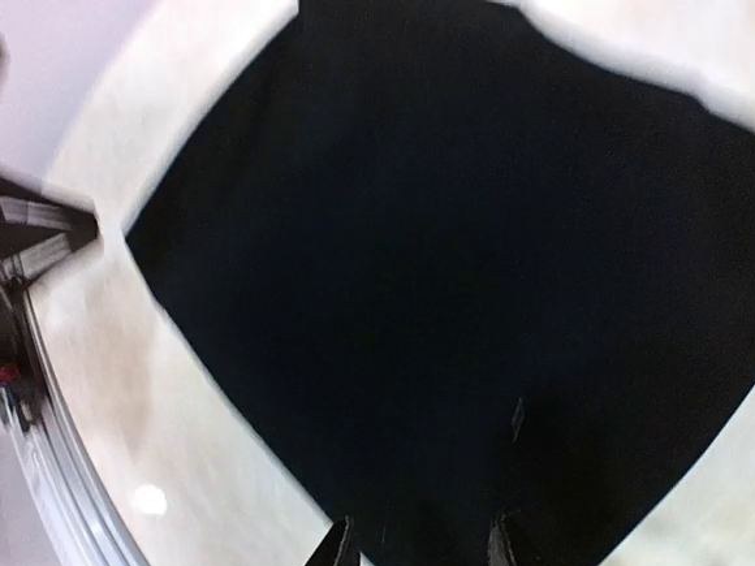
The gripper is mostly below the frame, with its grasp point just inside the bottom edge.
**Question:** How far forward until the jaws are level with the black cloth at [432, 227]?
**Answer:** 13.1 centimetres from the fingertips.

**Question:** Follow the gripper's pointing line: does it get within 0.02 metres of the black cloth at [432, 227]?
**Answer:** No

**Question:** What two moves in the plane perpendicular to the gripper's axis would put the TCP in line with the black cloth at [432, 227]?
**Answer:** It's 0.6 centimetres right and 3.9 centimetres up.

